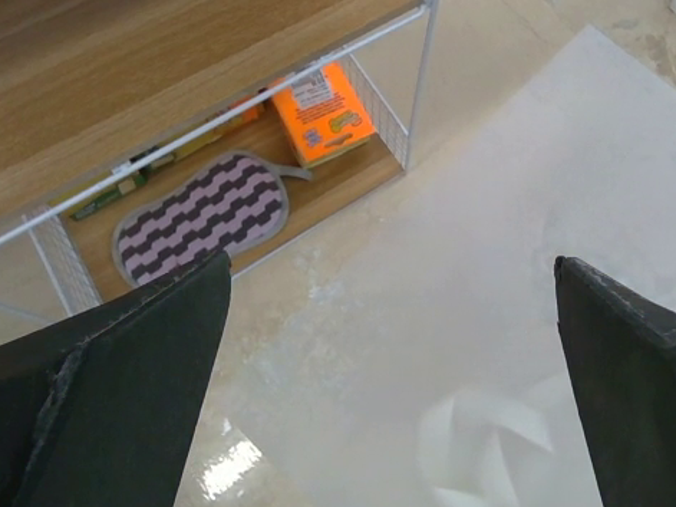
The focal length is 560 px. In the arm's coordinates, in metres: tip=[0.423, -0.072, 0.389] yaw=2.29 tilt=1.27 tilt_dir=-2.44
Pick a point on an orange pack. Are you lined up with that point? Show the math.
Orange pack: pixel (323, 115)
Spot straight below the gripper: (379, 380)
Offset right in the picture ≈ -0.059 m
Offset up in the picture ≈ 0.223 m
Picture right, in the arm's axes = (cos(yaw), sin(yaw)) = (cos(2.29), sin(2.29)) = (-0.659, 0.752)
Picture up, in the arm's axes = (-sin(yaw), cos(yaw)) = (-0.752, -0.659)
Move = offset right * picture right + offset up * picture up = -0.059 * (-0.659, 0.752) + 0.223 * (-0.752, -0.659) = (-0.129, -0.191) m
Target = tip + move = (0.423, -0.072) + (-0.129, -0.191) = (0.294, -0.263) m
Distance to move = sqrt((-0.129)^2 + (-0.191)^2) = 0.230 m
Lined up (within 0.02 m)? 0.230 >= 0.02, so no
